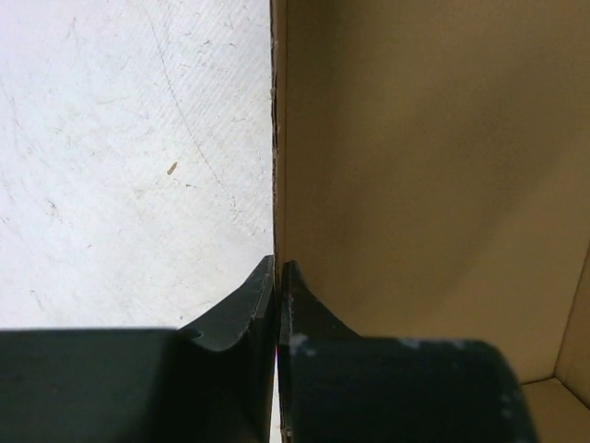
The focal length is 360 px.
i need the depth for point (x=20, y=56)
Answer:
Somewhere near 27 cm.
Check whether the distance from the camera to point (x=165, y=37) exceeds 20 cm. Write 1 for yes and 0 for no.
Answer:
1
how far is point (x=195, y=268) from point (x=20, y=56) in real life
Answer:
I'd say 21 cm.
